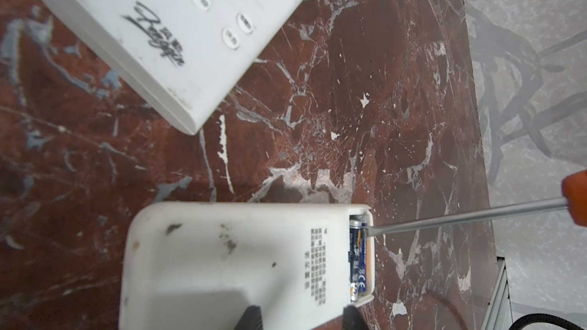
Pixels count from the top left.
Query: Which way could the face-down remote at (218, 263) slide in the image and risk hitting the batteries at (360, 258), right or left?
Result: Right.
Query: Once the image is turned upside down by a half-turn rotation, is the batteries at (360, 258) on the left or right of the face-down remote at (218, 263)?
Result: Left.
